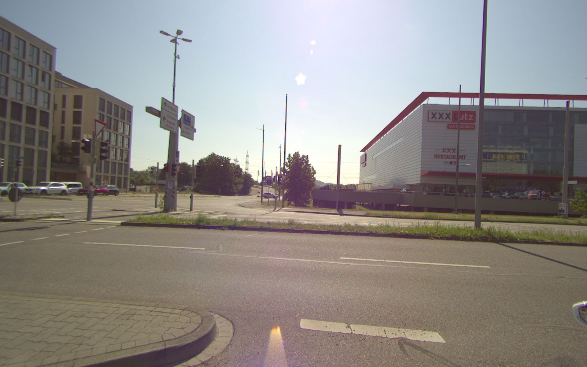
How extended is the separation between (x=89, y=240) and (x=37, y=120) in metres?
64.7

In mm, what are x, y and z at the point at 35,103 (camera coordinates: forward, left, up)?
(54432, 47108, 14230)

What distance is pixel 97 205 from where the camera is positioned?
2161 cm

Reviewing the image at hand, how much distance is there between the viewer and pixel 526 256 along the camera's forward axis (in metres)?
7.27

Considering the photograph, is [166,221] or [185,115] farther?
[185,115]

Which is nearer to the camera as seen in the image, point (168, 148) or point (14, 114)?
point (168, 148)

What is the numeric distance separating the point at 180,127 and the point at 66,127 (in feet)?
221

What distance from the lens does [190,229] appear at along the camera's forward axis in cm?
989

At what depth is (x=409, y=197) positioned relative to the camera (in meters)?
33.5

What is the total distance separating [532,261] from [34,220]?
15.7 m

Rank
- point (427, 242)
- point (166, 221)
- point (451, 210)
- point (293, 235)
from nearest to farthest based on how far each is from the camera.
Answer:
point (427, 242)
point (293, 235)
point (166, 221)
point (451, 210)

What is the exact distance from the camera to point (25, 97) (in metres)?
52.3

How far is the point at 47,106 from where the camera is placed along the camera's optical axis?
57240 mm

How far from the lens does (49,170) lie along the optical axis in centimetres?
5784

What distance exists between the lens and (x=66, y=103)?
6988 centimetres

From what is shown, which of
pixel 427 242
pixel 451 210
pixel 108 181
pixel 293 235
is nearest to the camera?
pixel 427 242

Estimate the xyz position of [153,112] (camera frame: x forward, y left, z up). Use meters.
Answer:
(17.83, 8.39, 4.18)

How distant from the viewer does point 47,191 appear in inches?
1264

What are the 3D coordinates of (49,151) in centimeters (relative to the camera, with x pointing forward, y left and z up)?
(5768, 4722, 624)

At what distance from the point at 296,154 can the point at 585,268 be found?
39167mm

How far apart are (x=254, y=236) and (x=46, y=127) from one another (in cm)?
6759

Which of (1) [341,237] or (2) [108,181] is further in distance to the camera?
(2) [108,181]

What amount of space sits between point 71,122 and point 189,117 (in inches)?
2597
